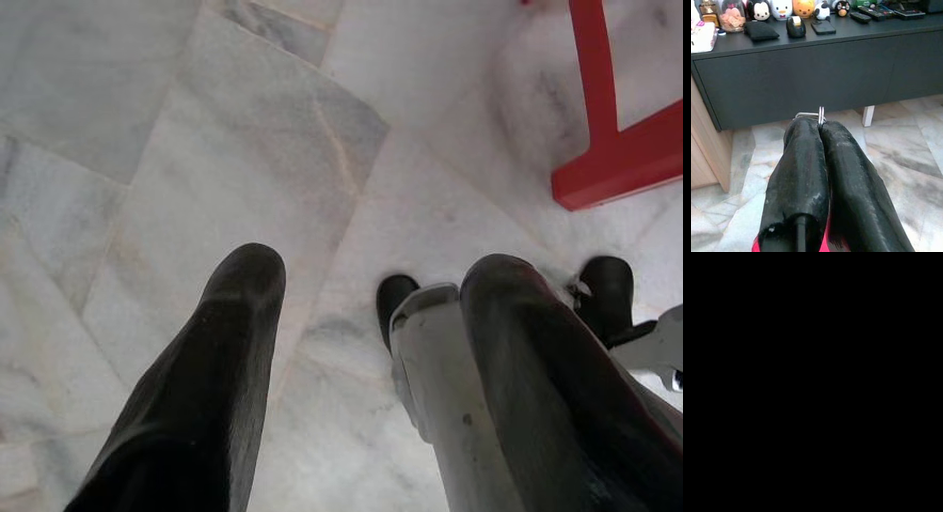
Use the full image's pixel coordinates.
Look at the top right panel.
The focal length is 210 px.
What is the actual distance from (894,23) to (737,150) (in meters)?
0.953

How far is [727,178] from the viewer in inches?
36.17

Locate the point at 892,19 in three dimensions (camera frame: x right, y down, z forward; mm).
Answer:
(326, -461, 915)

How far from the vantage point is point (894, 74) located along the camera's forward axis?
3.062 ft

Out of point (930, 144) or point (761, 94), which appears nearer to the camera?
point (761, 94)

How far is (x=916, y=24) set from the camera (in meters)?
0.857

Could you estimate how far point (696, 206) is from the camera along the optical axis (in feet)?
2.841

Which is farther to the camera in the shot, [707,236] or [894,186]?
[894,186]

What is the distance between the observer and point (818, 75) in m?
0.848

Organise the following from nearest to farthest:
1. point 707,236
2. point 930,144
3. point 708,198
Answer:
1. point 707,236
2. point 708,198
3. point 930,144

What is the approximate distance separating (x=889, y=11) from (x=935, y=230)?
920 millimetres

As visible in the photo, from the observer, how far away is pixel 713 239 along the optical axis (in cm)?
77.5

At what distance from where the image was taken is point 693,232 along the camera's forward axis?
789 mm

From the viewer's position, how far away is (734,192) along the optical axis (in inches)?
35.98

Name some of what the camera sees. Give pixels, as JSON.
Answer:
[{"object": "silver key ring", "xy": [820, 114]}]

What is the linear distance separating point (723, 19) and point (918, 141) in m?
1.091

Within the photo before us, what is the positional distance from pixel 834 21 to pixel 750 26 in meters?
0.361

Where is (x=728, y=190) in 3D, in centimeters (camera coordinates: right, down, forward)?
(-39.3, 28.7, 91.3)
